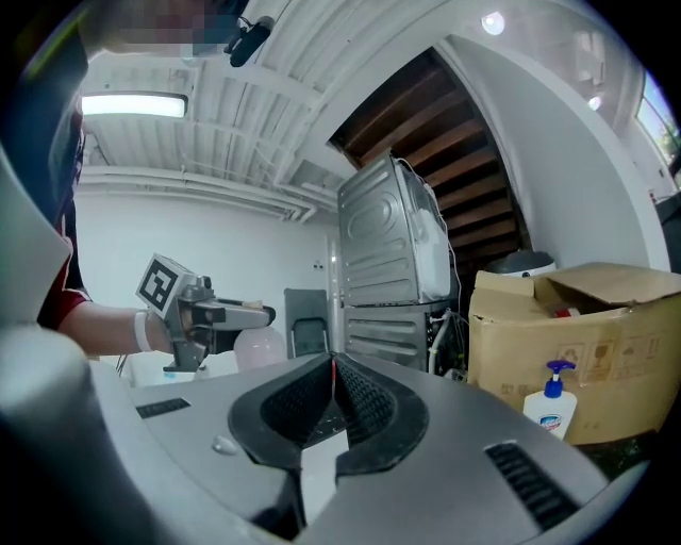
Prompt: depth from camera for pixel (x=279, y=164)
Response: 170.4 cm.

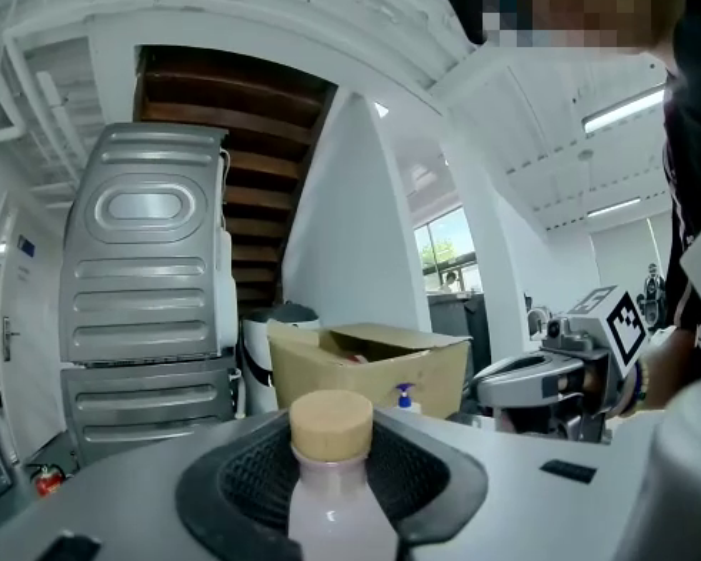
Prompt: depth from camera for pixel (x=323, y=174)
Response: 170.3 cm.

